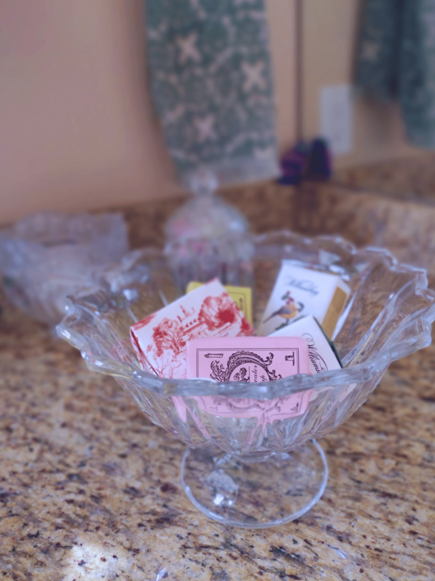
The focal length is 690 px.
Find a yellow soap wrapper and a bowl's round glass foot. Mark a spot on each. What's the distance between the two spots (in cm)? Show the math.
Yellow soap wrapper: pixel (235, 295), depth ≈ 54.3 cm
Bowl's round glass foot: pixel (255, 484), depth ≈ 49.5 cm
Difference in the image plane ≈ 13.6 cm
Depth difference = 54.3 - 49.5 = 4.8 cm
Total distance = √(difference in the image plane² + depth difference²) = √(13.6² + 4.8²) = 14.4 cm
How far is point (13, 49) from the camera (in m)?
0.670
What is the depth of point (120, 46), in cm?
72.6
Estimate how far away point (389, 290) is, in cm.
52.8
